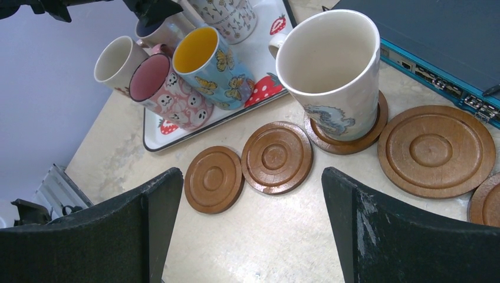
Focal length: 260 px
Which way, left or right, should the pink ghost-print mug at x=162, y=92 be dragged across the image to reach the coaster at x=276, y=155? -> Right.
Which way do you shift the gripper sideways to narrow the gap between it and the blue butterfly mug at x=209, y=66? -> Left.
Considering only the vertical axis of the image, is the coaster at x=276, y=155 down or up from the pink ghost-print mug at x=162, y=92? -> Down.
